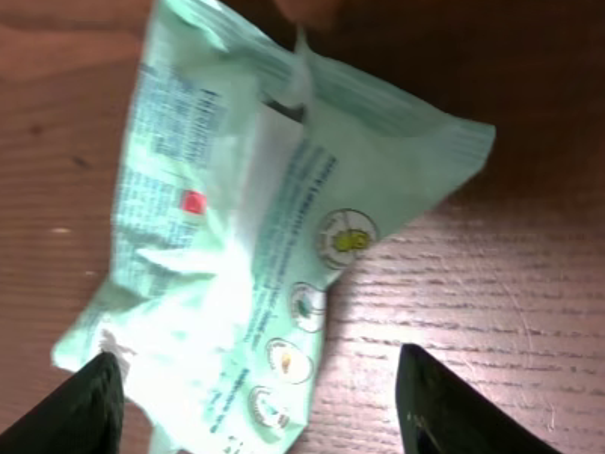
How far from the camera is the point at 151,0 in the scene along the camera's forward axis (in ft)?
0.420

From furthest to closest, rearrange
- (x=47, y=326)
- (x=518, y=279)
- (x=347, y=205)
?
(x=47, y=326) > (x=518, y=279) > (x=347, y=205)

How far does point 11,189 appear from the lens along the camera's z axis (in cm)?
16.1

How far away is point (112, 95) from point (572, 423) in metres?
0.153

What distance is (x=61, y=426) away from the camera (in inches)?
2.60

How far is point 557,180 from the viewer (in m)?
0.116

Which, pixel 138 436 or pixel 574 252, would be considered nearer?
pixel 574 252

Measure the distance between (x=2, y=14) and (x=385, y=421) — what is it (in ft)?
0.560

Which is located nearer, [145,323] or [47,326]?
[145,323]

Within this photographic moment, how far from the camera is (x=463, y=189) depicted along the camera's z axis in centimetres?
12.2

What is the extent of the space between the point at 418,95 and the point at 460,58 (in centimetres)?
1.2

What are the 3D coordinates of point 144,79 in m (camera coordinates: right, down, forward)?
(-0.039, -0.036, 0.116)

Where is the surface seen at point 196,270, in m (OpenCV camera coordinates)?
(-0.027, 0.011, 0.122)

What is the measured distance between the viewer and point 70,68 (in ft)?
0.462

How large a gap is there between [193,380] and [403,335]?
0.189 ft

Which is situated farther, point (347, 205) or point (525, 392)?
point (525, 392)

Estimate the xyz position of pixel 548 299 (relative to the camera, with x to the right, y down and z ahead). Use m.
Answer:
(0.058, 0.017, 0.124)

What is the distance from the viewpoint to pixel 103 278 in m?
0.160

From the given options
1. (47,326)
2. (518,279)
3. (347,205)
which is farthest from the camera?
(47,326)

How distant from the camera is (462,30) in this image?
4.41 inches

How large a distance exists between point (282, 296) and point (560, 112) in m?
0.073

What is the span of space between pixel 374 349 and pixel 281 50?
0.275ft

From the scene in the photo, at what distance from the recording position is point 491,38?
111mm
